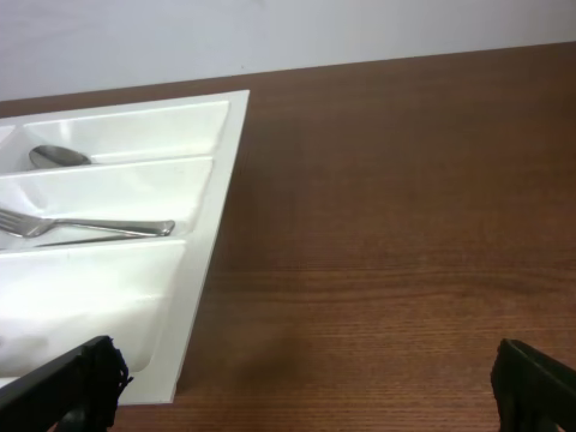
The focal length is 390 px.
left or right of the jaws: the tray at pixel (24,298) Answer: I'd say left.
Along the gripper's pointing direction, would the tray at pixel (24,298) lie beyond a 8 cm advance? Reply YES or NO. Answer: YES
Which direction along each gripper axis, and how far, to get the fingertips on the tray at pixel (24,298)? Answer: Move 24.0 cm to the left, 13.0 cm down and 19.6 cm forward.
